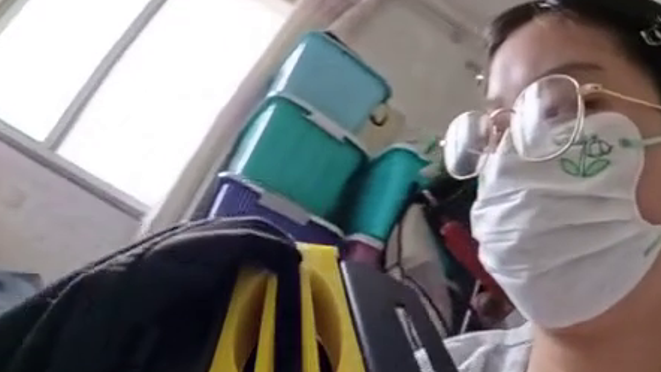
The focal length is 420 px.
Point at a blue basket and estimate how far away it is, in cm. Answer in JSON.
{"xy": [322, 73], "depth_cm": 134.0}
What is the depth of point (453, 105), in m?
2.100
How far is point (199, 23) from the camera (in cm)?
198.7
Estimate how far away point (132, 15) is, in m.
1.911
